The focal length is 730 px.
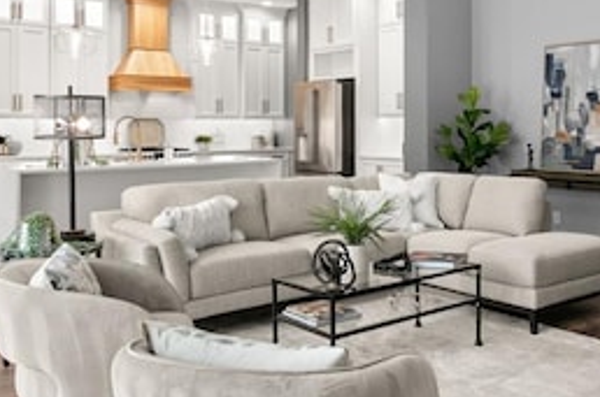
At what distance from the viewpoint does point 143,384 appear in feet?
5.89

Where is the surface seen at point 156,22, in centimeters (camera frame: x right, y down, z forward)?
(-185, -237, 991)

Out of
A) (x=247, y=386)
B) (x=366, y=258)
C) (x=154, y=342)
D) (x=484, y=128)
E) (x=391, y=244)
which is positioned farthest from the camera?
(x=484, y=128)

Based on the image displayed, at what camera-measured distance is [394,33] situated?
785cm

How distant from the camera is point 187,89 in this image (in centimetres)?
1012

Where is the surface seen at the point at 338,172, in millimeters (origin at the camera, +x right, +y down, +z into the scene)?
(475, -314, 8571)

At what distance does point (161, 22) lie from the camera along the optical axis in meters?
9.95

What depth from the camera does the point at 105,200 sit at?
7.18m

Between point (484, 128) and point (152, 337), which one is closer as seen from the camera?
point (152, 337)

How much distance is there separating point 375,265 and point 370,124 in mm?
4009

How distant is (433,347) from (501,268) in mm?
694

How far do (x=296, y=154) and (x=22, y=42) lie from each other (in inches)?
138

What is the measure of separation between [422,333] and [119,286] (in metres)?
1.91

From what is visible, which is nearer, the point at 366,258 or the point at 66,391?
the point at 66,391

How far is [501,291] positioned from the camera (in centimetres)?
447

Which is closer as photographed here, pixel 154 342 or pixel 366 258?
pixel 154 342

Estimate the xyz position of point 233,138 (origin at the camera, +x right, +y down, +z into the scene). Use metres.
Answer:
(-0.92, -0.93, 11.08)

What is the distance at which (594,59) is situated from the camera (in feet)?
20.1

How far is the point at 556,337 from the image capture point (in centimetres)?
416

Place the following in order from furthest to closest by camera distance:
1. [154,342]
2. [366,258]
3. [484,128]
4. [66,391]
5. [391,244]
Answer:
[484,128], [391,244], [366,258], [66,391], [154,342]

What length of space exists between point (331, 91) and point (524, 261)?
188 inches

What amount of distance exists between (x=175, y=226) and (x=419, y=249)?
1.63 meters

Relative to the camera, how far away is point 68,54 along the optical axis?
31.0 ft
